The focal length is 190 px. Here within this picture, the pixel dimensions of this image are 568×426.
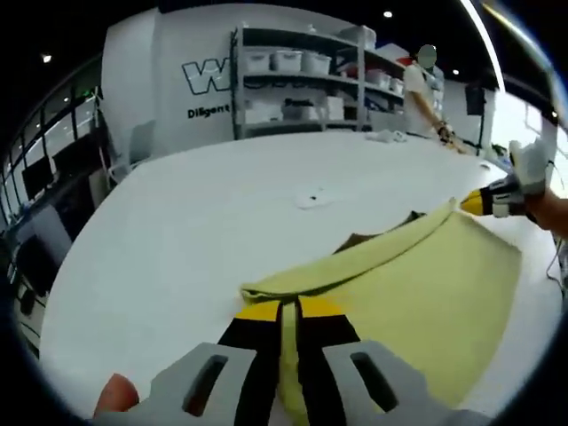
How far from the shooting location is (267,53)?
1392 millimetres

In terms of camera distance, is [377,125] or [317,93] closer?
[377,125]

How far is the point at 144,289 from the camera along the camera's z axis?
0.14 m

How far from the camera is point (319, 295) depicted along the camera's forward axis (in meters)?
0.14

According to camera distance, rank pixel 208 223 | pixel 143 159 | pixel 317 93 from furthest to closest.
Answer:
pixel 317 93
pixel 143 159
pixel 208 223

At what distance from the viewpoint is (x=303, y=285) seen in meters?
0.15

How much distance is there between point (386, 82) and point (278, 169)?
2871 millimetres

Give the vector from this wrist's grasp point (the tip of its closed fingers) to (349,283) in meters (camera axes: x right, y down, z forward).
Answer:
(0.055, 0.011, 0.026)

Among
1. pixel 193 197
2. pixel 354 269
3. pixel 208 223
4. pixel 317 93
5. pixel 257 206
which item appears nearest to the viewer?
pixel 354 269

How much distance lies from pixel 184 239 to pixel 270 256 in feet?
0.38

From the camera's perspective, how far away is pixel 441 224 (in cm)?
21.1

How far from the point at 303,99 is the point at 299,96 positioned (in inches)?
3.48

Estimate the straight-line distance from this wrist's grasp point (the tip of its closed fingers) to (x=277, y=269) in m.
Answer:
0.05

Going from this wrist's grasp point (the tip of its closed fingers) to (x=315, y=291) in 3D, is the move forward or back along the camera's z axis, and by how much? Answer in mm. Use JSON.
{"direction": "forward", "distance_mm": 20}

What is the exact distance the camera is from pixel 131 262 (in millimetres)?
170

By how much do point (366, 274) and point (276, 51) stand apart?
2076mm

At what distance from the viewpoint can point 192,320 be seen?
12.3cm

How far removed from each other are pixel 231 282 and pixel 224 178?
265mm

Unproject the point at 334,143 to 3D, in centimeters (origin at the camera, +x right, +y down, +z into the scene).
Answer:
(16.9, -25.8, 65.2)

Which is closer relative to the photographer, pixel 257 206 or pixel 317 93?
pixel 257 206

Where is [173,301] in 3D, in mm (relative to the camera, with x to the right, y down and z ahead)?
(-106, 81, 137)

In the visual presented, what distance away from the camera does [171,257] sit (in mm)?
184

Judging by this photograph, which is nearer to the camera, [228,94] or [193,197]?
[193,197]

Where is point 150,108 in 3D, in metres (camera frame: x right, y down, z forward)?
(-1.486, -1.124, 1.392)

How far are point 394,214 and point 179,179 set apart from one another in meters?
0.45

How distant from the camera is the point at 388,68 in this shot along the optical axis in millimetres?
2179

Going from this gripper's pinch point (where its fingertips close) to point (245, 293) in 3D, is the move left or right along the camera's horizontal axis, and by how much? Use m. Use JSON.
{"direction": "left", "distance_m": 0.032}
